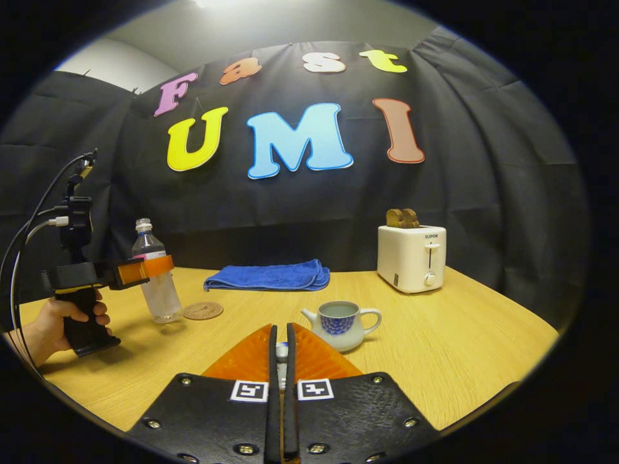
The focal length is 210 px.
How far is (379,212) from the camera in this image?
64.1cm

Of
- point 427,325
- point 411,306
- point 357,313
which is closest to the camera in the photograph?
point 357,313

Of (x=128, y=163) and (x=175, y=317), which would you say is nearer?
(x=175, y=317)

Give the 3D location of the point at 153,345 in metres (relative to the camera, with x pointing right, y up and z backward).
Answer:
(-0.243, -0.211, -0.211)

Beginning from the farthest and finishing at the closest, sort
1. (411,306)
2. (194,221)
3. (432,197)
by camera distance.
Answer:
(194,221)
(432,197)
(411,306)

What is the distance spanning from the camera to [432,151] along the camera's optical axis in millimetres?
608

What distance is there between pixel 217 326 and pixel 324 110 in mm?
798

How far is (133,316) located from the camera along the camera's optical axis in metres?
0.295

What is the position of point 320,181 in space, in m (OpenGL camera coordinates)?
(0.037, 0.184, -0.646)

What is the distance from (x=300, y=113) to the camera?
0.638 m

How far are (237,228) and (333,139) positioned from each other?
1.574 feet

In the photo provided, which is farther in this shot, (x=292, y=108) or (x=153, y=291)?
(x=292, y=108)

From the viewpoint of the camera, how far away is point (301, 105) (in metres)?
0.636

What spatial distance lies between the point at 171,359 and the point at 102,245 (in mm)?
852

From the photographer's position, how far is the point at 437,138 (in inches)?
23.62

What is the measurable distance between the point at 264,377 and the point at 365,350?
0.224 metres

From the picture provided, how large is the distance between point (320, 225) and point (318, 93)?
57.8 centimetres

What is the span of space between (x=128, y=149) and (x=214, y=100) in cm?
49.2

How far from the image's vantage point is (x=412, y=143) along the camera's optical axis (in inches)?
24.14

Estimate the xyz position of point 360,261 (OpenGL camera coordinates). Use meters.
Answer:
(0.169, -0.110, -0.661)

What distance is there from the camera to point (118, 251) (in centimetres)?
63.0

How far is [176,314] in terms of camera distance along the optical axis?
282 millimetres
